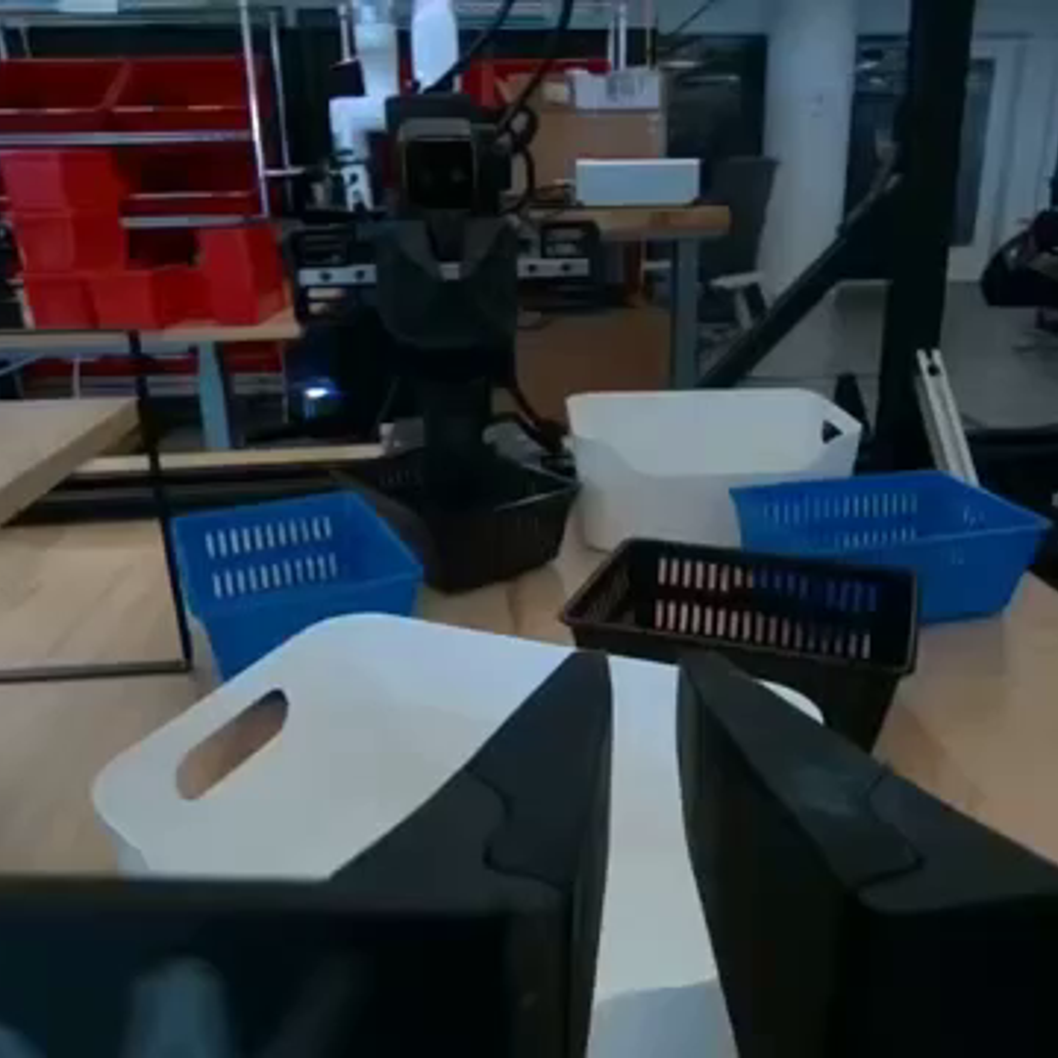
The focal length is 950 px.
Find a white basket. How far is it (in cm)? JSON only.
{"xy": [665, 445], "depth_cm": 74.7}
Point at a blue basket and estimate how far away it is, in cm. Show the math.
Position in the image: (980, 542)
Opposite edges: (783, 485), (1014, 581)
Size in pixels = √((1014 - 783)² + (581 - 485)²) = 250 px
True size ≈ 14.2 cm
Distance = focal length · true size / size in pixels = 950 · 14.2 / 250 = 54.0 cm
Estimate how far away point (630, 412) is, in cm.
74.2
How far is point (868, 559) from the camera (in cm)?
51.4
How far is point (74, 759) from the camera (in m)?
0.417
